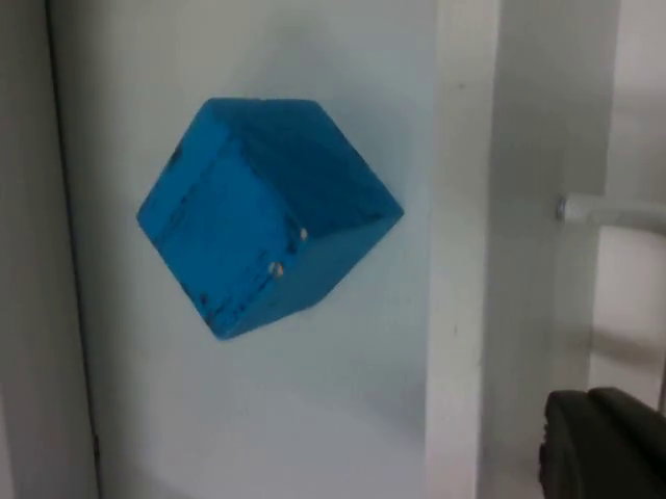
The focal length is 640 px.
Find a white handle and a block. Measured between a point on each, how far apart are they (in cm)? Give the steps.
White handle: at (614, 213), depth: about 15.8 cm
Block: at (265, 213), depth: about 17.1 cm
Offset in the image plane: about 8.7 cm
Depth offset = 17.1 - 15.8 = 1.3 cm
Total distance = sqrt(offset in the image plane^2 + depth offset^2) = sqrt(8.7^2 + 1.3^2) = 8.8 cm
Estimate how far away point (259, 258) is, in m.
0.176
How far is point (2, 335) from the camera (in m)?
0.250
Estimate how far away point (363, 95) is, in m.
0.216
